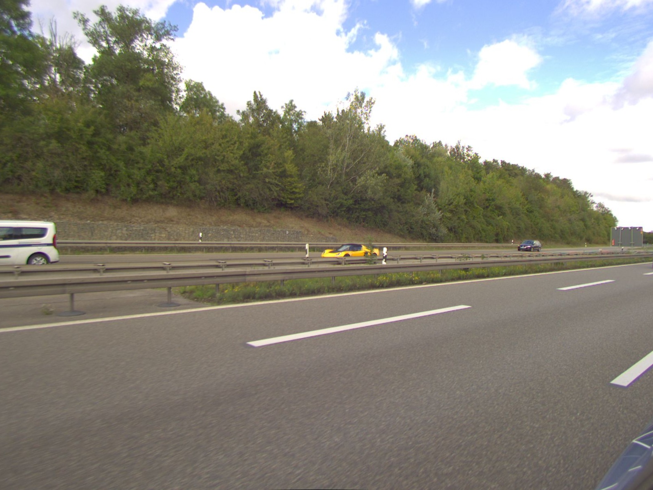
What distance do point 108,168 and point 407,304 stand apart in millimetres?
24611

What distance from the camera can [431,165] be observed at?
58.9 metres

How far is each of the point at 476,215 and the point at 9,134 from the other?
185 feet

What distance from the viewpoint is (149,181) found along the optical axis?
2799 cm

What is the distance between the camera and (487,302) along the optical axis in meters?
10.1

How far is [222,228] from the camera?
29373mm

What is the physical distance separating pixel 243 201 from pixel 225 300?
79.4 feet

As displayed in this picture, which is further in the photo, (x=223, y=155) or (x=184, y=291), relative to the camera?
(x=223, y=155)

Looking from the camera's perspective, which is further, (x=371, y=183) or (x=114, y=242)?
(x=371, y=183)

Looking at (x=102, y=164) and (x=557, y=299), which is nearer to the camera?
(x=557, y=299)

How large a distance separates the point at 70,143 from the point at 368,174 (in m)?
24.8

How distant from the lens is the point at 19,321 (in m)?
7.24

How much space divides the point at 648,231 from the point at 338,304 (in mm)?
45229

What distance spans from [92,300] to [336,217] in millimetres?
31686

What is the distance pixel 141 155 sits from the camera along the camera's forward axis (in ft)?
94.2

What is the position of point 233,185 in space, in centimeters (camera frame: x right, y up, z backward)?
(-776, 471, -3356)

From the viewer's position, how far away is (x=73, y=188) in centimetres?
2538

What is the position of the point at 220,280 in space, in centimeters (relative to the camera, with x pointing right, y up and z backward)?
(-261, -84, -992)

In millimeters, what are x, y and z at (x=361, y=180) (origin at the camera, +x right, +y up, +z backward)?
(3411, 6018, -39453)

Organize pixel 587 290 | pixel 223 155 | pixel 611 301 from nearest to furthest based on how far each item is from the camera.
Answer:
pixel 611 301 → pixel 587 290 → pixel 223 155

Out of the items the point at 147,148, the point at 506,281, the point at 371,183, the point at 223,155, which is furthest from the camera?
the point at 371,183

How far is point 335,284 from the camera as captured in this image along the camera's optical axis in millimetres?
12353

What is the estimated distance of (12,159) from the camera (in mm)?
23384
